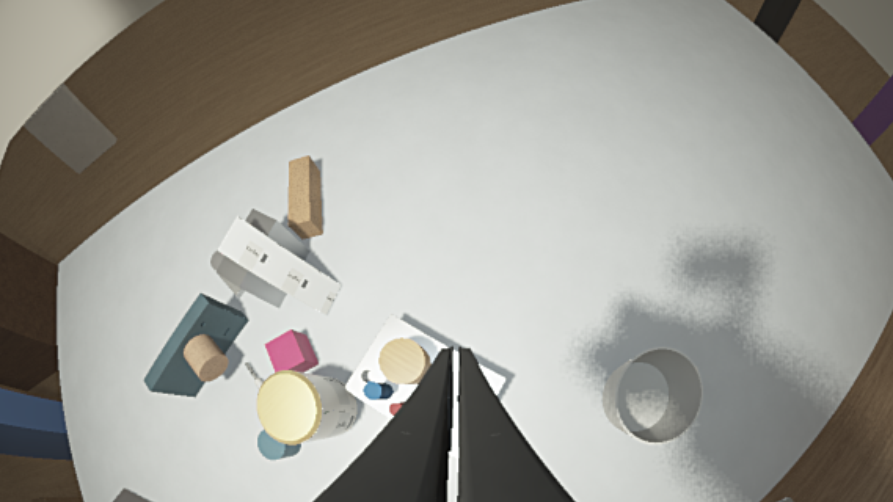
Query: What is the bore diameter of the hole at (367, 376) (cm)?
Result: 1.5 cm
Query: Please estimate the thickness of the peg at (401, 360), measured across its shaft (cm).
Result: 4.6 cm
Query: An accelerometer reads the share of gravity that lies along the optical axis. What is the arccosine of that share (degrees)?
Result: 22 deg
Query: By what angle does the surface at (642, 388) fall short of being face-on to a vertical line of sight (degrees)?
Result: 0 deg
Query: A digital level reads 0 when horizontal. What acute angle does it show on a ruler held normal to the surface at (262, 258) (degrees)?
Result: 34 deg
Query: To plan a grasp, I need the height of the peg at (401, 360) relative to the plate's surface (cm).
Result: 4.3 cm
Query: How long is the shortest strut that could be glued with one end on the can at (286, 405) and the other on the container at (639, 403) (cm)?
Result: 27.8 cm
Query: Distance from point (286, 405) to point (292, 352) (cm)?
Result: 9.6 cm
